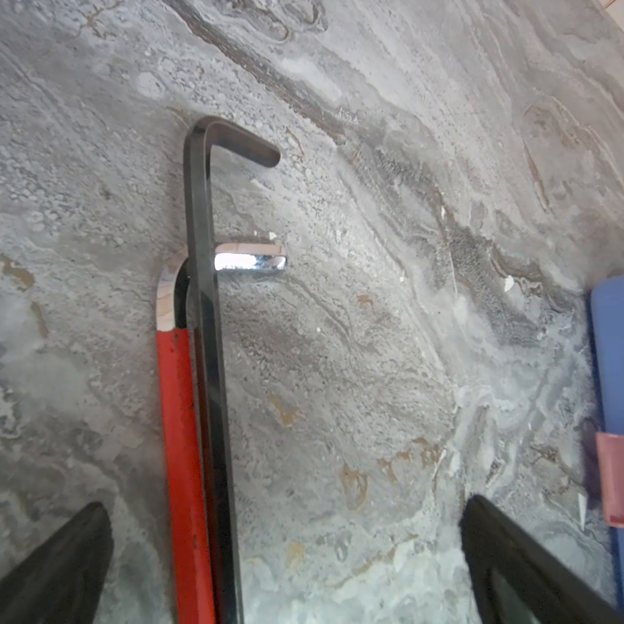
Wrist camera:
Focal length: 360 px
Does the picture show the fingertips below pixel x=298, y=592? no
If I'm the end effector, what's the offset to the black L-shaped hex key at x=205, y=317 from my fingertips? left by 2.5 centimeters; up by 3.3 centimeters; forward by 4.5 centimeters
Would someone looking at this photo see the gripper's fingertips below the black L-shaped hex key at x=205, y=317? yes
